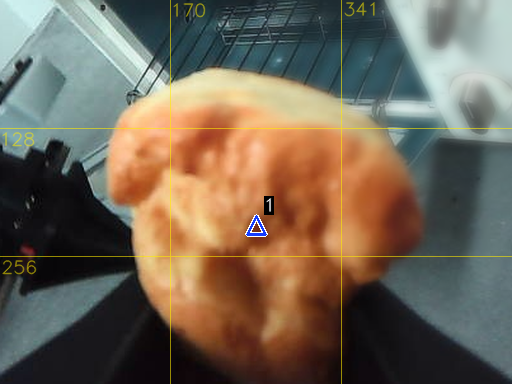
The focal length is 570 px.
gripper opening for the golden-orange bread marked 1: 4.3 cm
